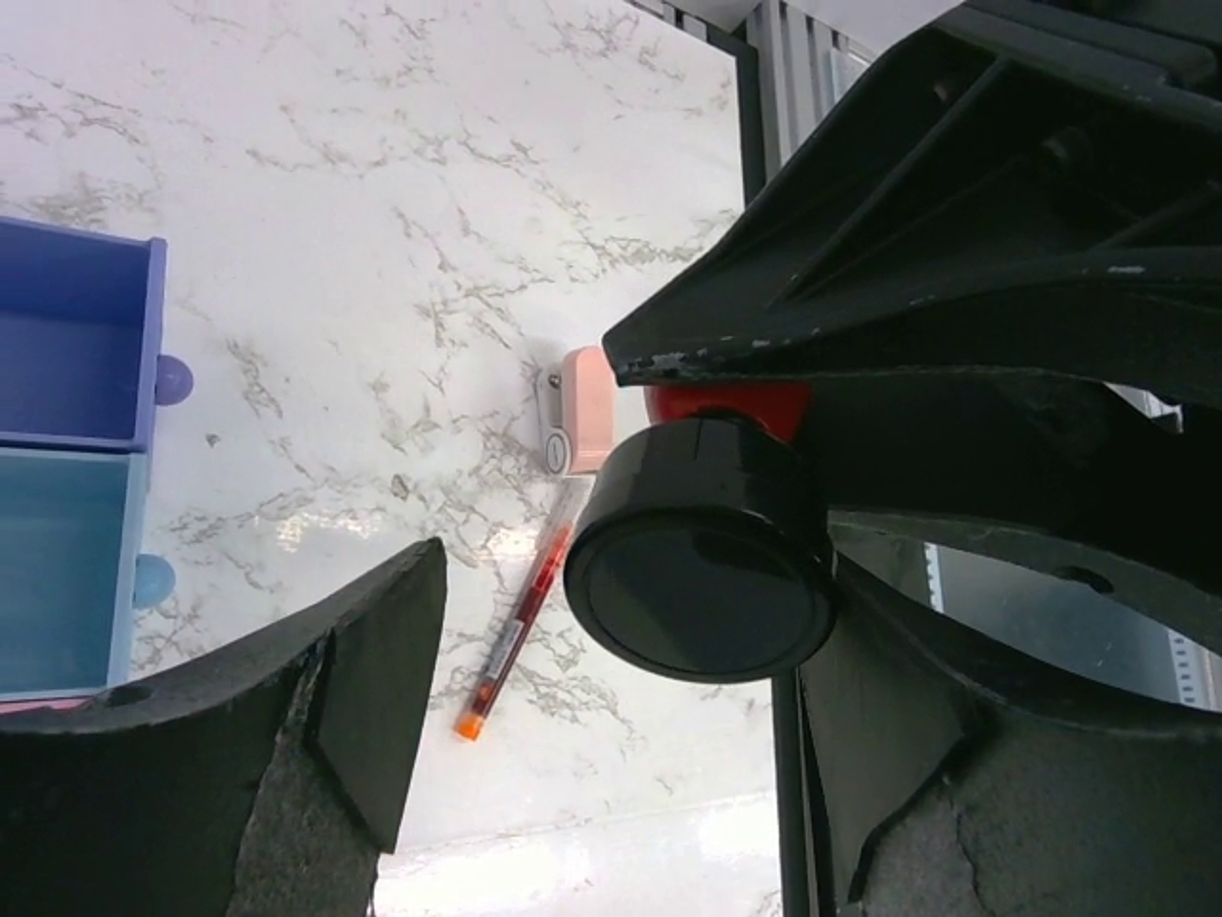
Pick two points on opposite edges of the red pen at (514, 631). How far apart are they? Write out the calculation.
Physical size ~ 13.3 cm
Edge pixels: (466, 736), (579, 491)
Apparent size = sqrt((579 - 466)**2 + (736 - 491)**2) = 270 px
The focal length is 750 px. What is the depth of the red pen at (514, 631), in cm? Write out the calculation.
Depth = focal length * physical size / apparent size = 750 * 13.3 / 270 = 36.9 cm
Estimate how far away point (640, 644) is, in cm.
12.0
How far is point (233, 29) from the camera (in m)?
0.362
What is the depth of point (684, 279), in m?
0.141
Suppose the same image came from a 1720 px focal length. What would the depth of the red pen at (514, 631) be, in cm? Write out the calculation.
Depth = focal length * physical size / apparent size = 1720 * 13.3 / 270 = 84.7 cm
